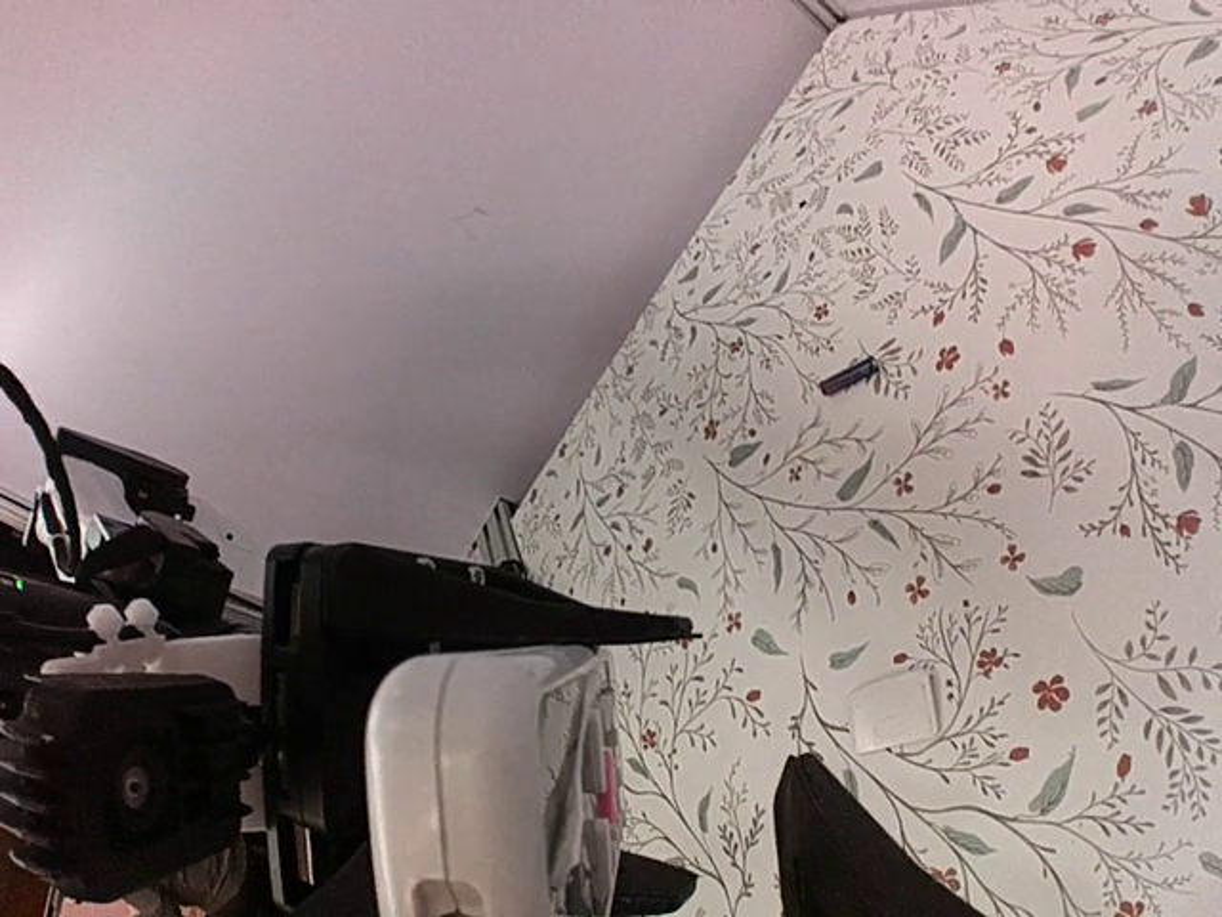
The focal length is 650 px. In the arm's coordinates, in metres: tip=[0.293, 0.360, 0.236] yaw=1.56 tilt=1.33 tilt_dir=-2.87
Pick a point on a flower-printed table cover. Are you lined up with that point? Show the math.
Flower-printed table cover: at (978, 201)
Going straight down, the gripper lands at: (1034, 827)
Offset right in the image ~ 0.127 m (measured in the arm's xy plane; from this camera angle, the point appears left of the landing spot)
Offset up in the image ~ 0.338 m
Image right, in the arm's axes = (cos(yaw), sin(yaw)) = (cos(1.56), sin(1.56)) = (0.011, 1.000)
Image up, in the arm's axes = (-sin(yaw), cos(yaw)) = (-1.000, 0.011)
Move = offset right * image right + offset up * image up = 0.127 * (0.011, 1.000) + 0.338 * (-1.000, 0.011) = (-0.337, 0.131) m
Goal = tip + move = (0.293, 0.360) + (-0.337, 0.131) = (-0.044, 0.491) m
Distance to move = sqrt((-0.337)**2 + 0.131**2) = 0.362 m
Lined up (within 0.02 m)? 0.362 >= 0.02, so no
